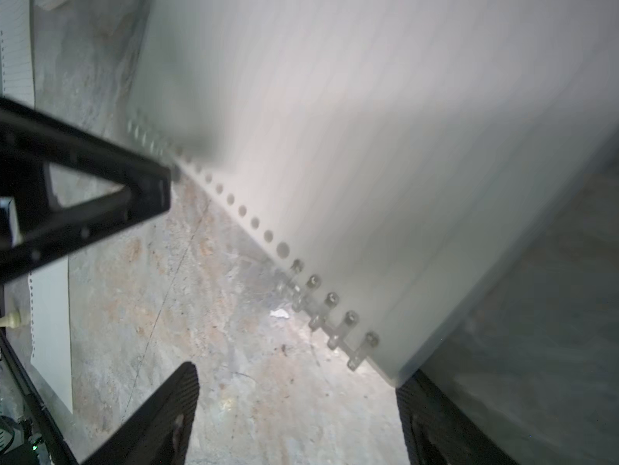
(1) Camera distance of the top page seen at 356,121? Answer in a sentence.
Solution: Its depth is about 0.098 metres.
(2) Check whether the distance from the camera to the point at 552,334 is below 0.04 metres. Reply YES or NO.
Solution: NO
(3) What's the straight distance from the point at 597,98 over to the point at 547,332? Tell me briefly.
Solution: About 0.062 metres, straight-line.
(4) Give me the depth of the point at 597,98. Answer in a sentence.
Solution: That's 0.073 metres.
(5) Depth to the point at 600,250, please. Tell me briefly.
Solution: 0.077 metres.
